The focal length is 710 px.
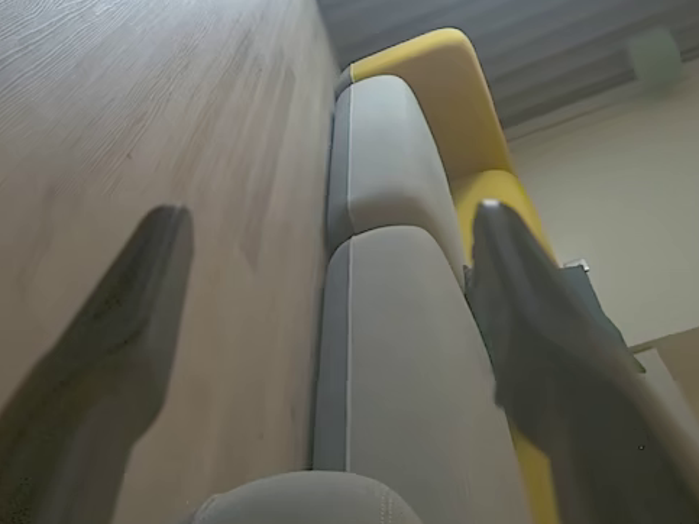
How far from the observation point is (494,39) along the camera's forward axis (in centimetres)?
369.9

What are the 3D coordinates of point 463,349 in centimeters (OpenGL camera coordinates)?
(25.2, -19.0, -164.0)

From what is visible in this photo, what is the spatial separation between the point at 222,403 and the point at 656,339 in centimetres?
174.8

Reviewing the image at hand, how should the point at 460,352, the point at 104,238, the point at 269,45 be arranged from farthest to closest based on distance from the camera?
the point at 269,45
the point at 460,352
the point at 104,238

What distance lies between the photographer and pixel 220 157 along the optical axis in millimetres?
1546

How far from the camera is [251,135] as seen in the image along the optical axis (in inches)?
70.41

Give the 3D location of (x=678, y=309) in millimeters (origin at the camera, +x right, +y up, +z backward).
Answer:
(1139, -160, -2523)

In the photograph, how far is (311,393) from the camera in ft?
5.40

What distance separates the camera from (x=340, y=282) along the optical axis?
1850 mm

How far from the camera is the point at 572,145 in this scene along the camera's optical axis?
360.4 centimetres

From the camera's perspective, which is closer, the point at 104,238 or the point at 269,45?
the point at 104,238

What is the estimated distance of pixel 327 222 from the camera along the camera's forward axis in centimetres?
217.5

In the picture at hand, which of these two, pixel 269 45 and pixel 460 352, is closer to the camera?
pixel 460 352

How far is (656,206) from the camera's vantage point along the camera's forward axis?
2966 mm

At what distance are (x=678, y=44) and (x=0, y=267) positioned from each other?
3.76 metres

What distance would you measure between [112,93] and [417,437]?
0.82m

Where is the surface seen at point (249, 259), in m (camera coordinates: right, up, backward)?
(-0.217, 0.007, -1.543)

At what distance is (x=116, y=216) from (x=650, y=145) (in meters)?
2.91

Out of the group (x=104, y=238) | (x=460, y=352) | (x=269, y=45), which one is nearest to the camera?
(x=104, y=238)

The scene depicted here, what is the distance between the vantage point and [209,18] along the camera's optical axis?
1.74m

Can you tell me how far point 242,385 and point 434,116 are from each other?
6.544 feet

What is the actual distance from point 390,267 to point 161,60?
0.78 metres
